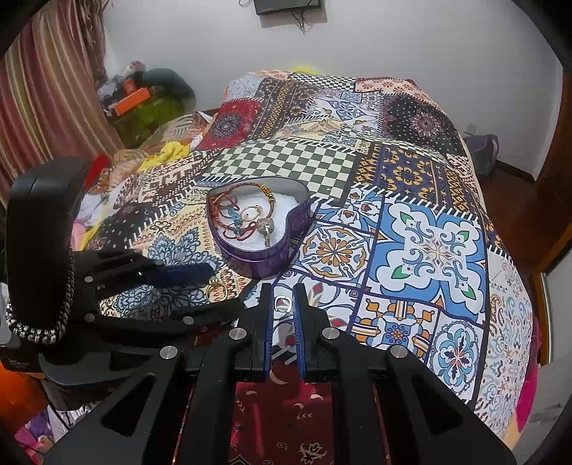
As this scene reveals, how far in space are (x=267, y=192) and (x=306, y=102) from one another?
473 millimetres

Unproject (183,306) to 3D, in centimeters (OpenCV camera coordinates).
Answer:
(-7.9, 5.8, 16.6)

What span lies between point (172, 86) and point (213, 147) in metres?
1.287

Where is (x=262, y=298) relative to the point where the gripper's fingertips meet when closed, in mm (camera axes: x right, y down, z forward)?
(-9, -7, -28)

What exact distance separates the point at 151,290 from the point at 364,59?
151.8 centimetres

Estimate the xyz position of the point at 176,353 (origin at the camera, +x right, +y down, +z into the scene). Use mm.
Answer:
(-35, 40, 63)

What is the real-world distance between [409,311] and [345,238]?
0.302 feet

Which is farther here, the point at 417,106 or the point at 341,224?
the point at 417,106

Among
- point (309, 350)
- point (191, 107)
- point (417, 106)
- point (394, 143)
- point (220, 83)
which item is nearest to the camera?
point (309, 350)

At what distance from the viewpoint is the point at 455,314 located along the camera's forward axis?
0.417ft

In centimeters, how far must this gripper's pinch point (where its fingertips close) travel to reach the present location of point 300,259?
6.6

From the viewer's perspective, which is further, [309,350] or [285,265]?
[285,265]

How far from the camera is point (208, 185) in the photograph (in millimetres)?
290

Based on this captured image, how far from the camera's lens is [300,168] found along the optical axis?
0.910 feet

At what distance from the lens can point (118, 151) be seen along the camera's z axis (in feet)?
4.654

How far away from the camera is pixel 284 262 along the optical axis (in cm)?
18.1

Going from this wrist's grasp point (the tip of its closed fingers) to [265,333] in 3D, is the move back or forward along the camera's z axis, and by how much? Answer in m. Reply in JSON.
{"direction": "back", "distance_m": 0.050}

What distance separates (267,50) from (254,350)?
1603 millimetres

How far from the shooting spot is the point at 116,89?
1056mm

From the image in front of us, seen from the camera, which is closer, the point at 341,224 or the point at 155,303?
the point at 155,303

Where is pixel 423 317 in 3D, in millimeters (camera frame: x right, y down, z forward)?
(105, 59, 127)

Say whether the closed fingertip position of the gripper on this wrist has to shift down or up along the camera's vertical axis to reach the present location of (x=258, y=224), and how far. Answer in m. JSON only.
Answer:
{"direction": "up", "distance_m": 0.047}

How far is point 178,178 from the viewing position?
318 millimetres

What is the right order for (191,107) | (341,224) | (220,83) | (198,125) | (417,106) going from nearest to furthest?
(341,224), (417,106), (198,125), (220,83), (191,107)

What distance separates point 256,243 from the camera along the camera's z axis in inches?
6.85

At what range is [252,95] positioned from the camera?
1.916 ft

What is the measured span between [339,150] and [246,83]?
0.531 m
